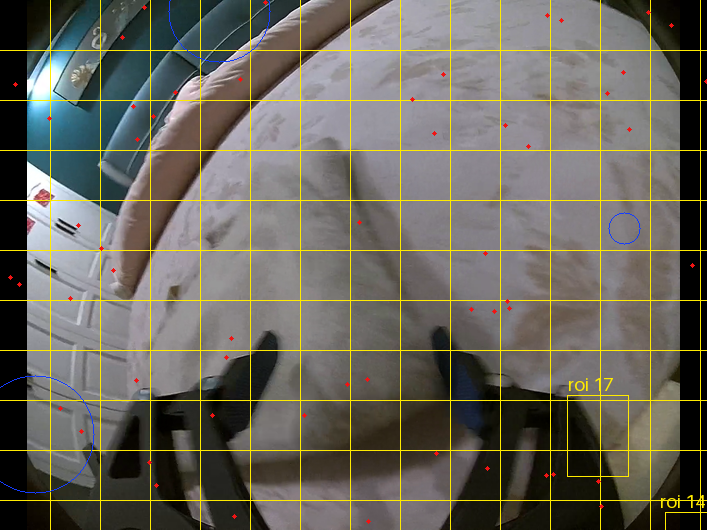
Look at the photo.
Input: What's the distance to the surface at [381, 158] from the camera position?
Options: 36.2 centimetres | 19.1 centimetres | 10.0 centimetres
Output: 19.1 centimetres
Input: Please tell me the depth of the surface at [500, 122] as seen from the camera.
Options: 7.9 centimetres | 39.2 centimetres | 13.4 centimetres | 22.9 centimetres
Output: 13.4 centimetres
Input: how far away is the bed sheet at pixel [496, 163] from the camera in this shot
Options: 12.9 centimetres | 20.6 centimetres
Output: 12.9 centimetres
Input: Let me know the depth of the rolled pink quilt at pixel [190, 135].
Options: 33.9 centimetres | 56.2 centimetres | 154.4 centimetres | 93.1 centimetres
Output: 56.2 centimetres
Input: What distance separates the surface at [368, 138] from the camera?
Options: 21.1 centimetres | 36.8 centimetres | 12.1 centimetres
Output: 21.1 centimetres
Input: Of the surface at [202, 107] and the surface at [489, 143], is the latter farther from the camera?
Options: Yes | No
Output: No
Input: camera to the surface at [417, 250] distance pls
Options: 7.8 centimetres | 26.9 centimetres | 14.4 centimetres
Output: 14.4 centimetres
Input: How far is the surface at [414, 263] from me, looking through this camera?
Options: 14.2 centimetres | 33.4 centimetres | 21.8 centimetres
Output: 14.2 centimetres
